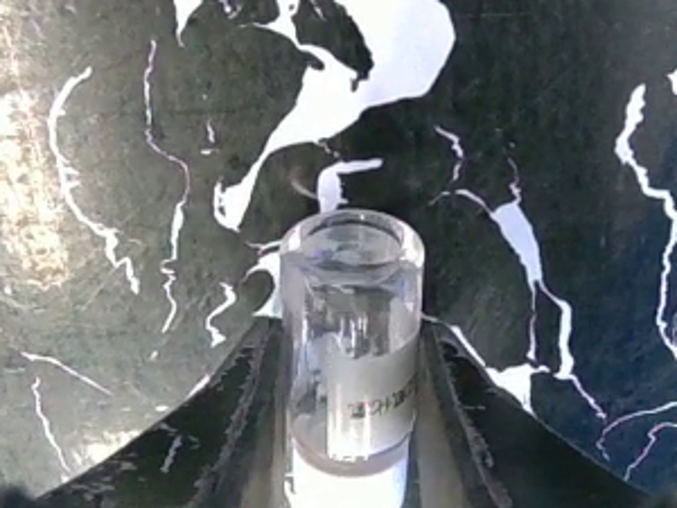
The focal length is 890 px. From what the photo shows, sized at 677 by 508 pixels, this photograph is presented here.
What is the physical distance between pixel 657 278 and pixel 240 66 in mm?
79

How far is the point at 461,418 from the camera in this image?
9.8 centimetres

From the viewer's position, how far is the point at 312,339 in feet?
0.46

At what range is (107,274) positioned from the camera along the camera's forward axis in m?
0.15

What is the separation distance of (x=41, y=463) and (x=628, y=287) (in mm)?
116

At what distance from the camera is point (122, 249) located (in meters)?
0.15

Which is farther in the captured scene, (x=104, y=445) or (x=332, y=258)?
(x=104, y=445)

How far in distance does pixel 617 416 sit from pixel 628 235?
0.04 m

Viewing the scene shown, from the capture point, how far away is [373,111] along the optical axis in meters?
0.13

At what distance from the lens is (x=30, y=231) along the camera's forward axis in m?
0.14

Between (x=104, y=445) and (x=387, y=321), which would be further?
(x=104, y=445)

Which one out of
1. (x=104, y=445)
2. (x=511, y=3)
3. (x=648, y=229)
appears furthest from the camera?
(x=104, y=445)

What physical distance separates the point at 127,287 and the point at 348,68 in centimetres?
5.4

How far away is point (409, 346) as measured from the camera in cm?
14.1

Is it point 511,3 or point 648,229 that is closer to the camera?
point 511,3

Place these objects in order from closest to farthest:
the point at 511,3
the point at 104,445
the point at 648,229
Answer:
1. the point at 511,3
2. the point at 648,229
3. the point at 104,445

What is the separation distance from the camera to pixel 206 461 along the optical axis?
0.288 ft

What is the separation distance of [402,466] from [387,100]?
0.06 metres

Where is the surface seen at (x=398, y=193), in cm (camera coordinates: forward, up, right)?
(14.1, 1.0, 1.0)

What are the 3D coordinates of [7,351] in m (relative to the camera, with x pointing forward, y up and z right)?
(0.159, -0.017, -0.059)

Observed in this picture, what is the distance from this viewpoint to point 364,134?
5.35 inches

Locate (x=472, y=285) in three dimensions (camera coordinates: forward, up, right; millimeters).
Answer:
(151, -5, 23)

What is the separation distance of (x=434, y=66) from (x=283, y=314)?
48mm
